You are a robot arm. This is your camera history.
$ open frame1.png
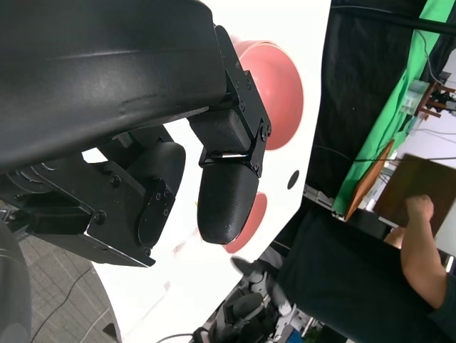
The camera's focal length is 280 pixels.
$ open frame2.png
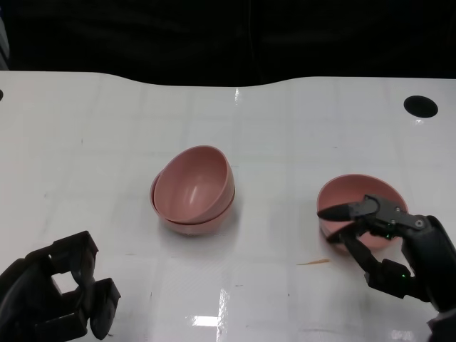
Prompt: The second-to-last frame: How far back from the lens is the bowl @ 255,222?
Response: 524 mm

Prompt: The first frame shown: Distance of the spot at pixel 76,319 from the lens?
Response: 1343 mm

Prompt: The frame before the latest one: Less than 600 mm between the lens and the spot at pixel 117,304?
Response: yes

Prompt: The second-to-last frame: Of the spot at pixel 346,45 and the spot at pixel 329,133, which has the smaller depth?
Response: the spot at pixel 346,45

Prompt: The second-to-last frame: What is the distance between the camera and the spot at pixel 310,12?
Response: 458 mm

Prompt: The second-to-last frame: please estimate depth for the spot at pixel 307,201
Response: 1305 mm

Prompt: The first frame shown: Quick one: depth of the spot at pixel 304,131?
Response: 661 mm

